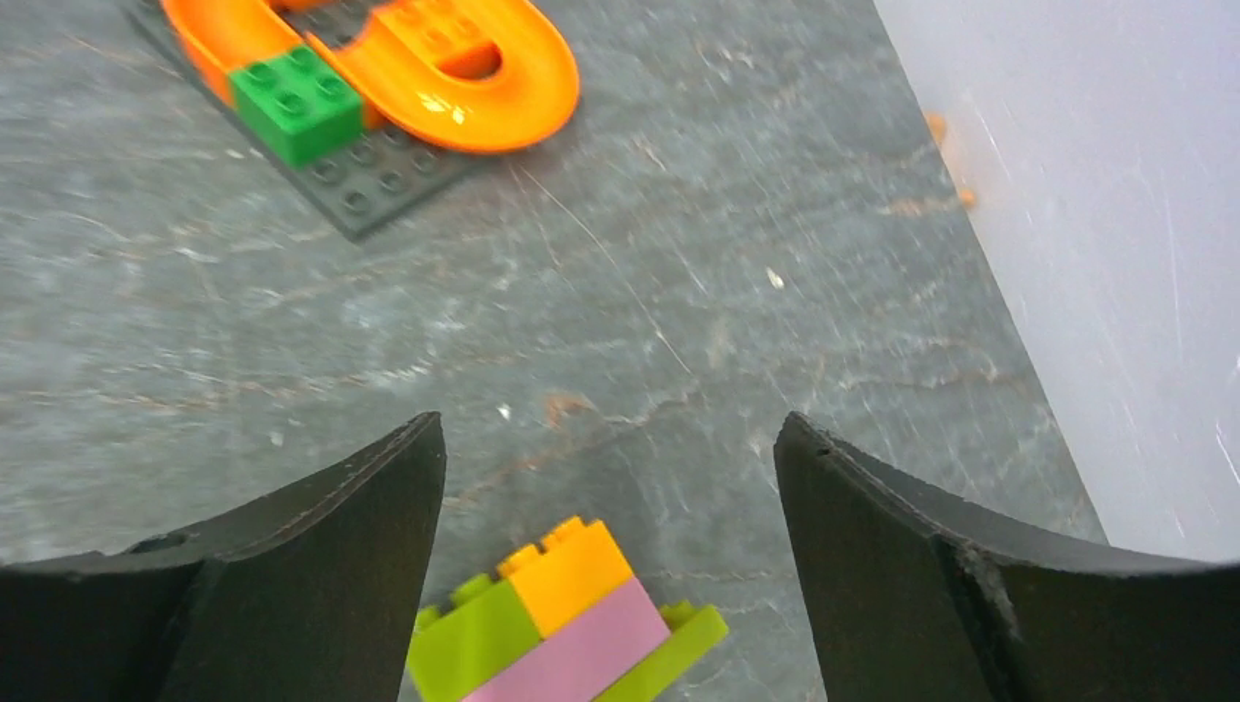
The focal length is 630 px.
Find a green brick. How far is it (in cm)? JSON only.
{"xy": [299, 106], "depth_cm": 21.5}
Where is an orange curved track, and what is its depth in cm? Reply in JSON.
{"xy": [432, 43], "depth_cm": 24.4}
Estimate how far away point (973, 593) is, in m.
0.067
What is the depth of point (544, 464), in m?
0.221
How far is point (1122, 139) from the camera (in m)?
0.333
